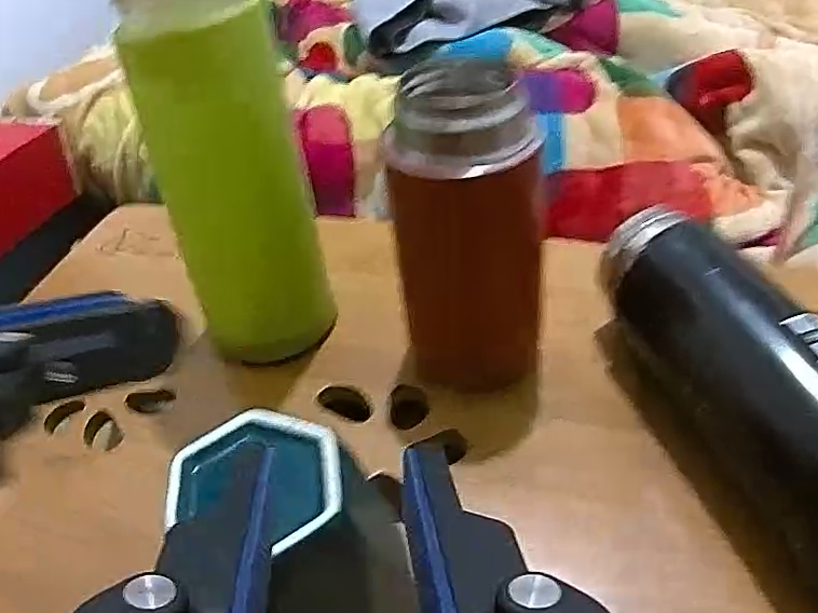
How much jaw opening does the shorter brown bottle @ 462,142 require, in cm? 5 cm
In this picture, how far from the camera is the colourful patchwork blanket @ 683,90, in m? 0.56 m
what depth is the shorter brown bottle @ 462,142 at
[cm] 21 cm
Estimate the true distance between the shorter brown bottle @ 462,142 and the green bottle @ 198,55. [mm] 98 mm
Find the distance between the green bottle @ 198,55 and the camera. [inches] 9 in
